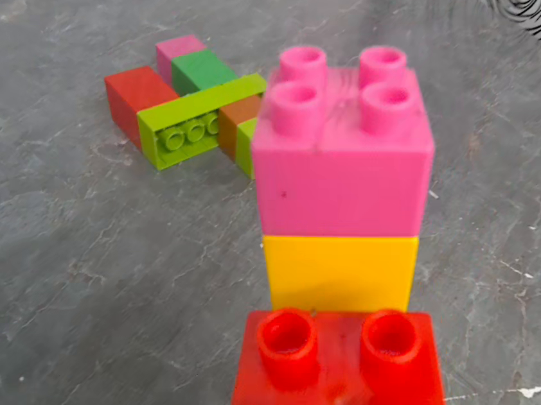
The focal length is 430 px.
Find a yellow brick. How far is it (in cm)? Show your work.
Pixel: (327, 273)
Opposite edges: (268, 273), (413, 275)
Span in the image = √((413 - 268)² + (275 - 273)²) = 145 px
Real span ≈ 2.9 cm
Distance from the camera = focal length × real span / span in the image = 430 × 2.9 / 145 = 8.6 cm
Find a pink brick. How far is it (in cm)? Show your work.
Pixel: (344, 150)
Opposite edges: (253, 142), (433, 142)
Span in the image = 433 - 253 = 180 px
Real span ≈ 3.0 cm
Distance from the camera = focal length × real span / span in the image = 430 × 3.0 / 180 = 7.2 cm
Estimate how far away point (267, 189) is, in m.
0.08
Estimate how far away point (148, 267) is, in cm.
24.8
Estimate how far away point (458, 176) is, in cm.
35.8
